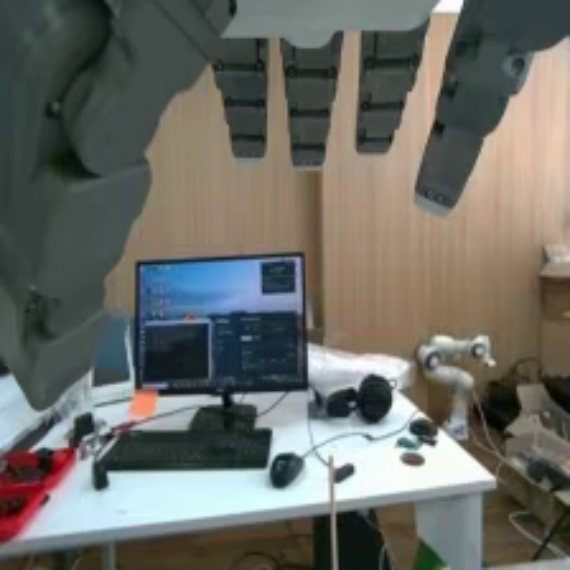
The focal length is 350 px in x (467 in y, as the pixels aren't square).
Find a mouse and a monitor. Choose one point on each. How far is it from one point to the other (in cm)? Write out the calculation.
Mouse: pixel (286, 466), depth ≈ 80.7 cm
Monitor: pixel (225, 326), depth ≈ 109.9 cm
Difference across the image ≈ 29.2 cm
Depth difference = 109.9 - 80.7 = 29.2 cm
Distance = √(difference across the image² + depth difference²) = √(29.2² + 29.2²) = 41.3 cm
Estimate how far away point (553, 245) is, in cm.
293.8
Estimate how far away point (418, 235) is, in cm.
274.0
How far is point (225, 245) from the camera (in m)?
2.766
